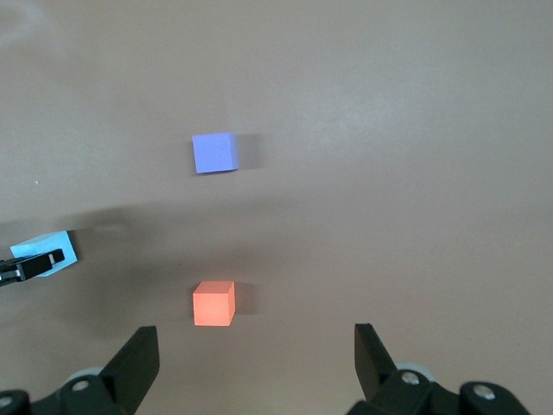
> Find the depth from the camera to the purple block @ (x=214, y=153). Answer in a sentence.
From the lens, the purple block @ (x=214, y=153) is about 53.1 centimetres away.
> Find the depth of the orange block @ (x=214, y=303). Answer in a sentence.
From the lens, the orange block @ (x=214, y=303) is about 57.5 centimetres away.
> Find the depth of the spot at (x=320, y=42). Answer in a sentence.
From the lens, the spot at (x=320, y=42) is about 55.1 centimetres away.
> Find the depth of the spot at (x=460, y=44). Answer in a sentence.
From the lens, the spot at (x=460, y=44) is about 54.1 centimetres away.
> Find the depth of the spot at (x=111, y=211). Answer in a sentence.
From the lens, the spot at (x=111, y=211) is about 61.9 centimetres away.
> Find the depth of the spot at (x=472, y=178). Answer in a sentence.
From the lens, the spot at (x=472, y=178) is about 57.6 centimetres away.
